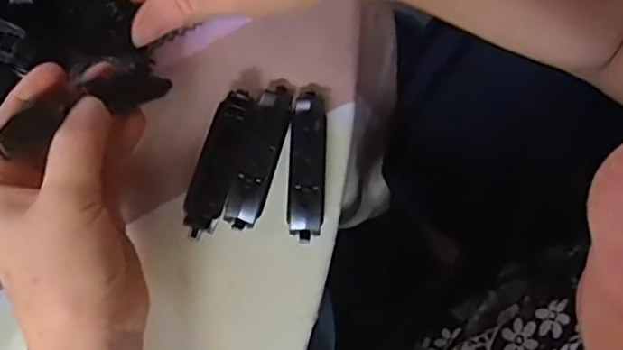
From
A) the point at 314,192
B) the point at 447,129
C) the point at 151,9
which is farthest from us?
the point at 447,129

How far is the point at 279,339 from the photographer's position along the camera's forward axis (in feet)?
1.038

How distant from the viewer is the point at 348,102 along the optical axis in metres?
0.353

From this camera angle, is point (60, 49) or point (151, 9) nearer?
point (151, 9)

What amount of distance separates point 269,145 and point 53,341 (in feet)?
0.455

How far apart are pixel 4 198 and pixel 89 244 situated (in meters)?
0.043

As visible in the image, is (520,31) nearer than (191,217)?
No

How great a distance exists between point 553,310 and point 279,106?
188 mm

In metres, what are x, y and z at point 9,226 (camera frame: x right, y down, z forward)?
(-0.117, 0.020, 0.245)

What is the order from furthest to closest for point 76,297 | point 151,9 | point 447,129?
point 447,129 → point 151,9 → point 76,297

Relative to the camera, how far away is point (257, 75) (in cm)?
35.1

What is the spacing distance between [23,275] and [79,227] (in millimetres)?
27

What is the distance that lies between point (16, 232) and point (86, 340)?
4.9 cm

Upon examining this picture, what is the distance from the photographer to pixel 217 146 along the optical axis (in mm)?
323

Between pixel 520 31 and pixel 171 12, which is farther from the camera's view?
pixel 520 31

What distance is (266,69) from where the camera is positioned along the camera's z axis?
13.85 inches

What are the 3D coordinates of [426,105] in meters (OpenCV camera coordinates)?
(0.103, -0.062, 0.566)

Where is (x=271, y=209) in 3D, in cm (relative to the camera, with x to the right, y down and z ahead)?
(-2.1, 1.8, 32.5)

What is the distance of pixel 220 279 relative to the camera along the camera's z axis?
318 millimetres

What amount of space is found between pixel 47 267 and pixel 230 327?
0.106m

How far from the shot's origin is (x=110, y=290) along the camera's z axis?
0.814ft

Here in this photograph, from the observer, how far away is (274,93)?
344 millimetres

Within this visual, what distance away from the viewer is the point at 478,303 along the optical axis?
0.471m
